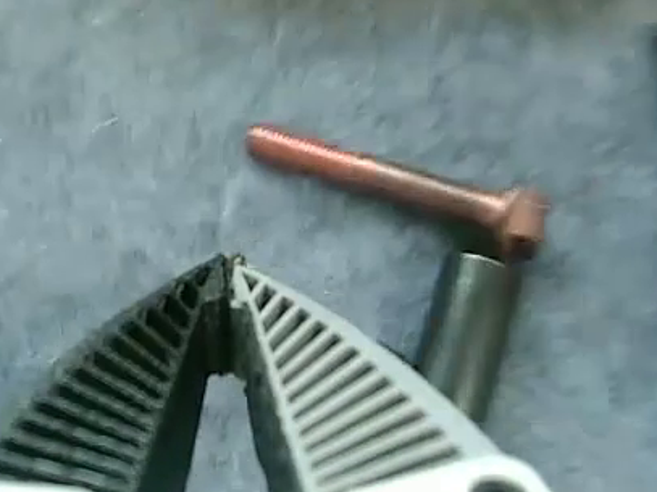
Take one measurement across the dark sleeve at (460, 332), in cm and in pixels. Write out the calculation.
Real size ~ 1.6 cm
Opposite edges: (424, 323), (504, 345)
Size in the image = sqrt((504 - 424)**2 + (345 - 323)**2) = 83 px
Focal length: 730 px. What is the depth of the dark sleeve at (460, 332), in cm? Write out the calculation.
Distance from the camera = focal length * real size / size in the image = 730 * 1.6 / 83 = 14.1 cm
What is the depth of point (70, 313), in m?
0.179
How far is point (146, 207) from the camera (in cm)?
18.9
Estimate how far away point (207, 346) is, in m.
0.119
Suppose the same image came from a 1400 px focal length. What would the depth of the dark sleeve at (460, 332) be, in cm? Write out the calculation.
Distance from the camera = focal length * real size / size in the image = 1400 * 1.6 / 83 = 27.0 cm
